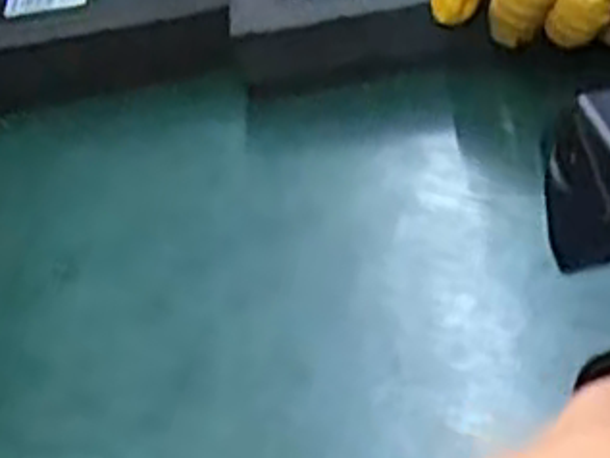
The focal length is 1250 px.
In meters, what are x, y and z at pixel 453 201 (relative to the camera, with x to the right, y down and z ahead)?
(0.051, -0.010, 0.425)

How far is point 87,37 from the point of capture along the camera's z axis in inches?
20.01

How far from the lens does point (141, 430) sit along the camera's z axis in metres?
0.371

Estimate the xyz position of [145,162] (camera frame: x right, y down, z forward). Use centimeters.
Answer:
(-5.8, -2.4, 45.7)

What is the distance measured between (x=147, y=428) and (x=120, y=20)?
0.198 meters

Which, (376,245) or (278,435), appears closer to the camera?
(278,435)

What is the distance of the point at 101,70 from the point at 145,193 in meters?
0.084

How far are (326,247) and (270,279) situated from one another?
2.2cm

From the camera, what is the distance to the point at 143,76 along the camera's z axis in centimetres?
49.8

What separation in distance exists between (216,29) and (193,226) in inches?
3.58

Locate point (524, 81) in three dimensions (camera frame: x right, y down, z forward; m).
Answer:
(0.081, -0.054, 0.460)

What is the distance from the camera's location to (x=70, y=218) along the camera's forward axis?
1.464ft

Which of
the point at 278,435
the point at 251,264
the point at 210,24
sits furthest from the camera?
the point at 210,24

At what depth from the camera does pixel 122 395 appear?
1.250ft

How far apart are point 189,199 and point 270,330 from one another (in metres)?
0.066

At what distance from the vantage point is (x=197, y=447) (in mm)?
364

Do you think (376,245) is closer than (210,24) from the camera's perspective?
Yes

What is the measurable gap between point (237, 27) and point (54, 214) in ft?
0.319

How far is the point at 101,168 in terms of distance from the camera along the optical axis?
1.516ft

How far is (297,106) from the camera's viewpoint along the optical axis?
470mm

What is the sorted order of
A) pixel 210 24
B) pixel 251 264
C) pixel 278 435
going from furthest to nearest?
pixel 210 24 → pixel 251 264 → pixel 278 435

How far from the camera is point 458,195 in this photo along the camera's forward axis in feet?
1.402
